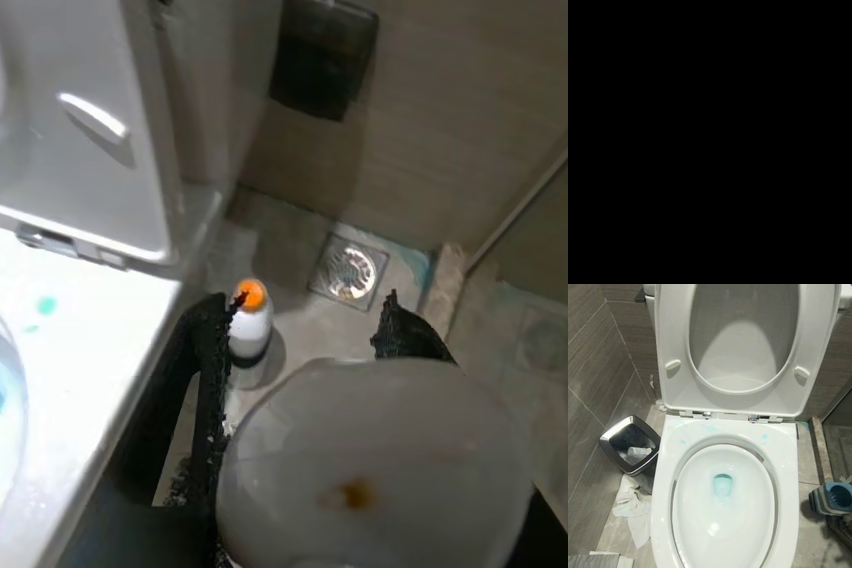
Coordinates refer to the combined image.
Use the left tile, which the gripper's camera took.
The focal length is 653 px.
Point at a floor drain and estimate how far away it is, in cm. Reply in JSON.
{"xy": [349, 268], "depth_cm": 99.6}
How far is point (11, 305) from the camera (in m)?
0.539
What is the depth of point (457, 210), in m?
0.870
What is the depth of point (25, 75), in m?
0.364
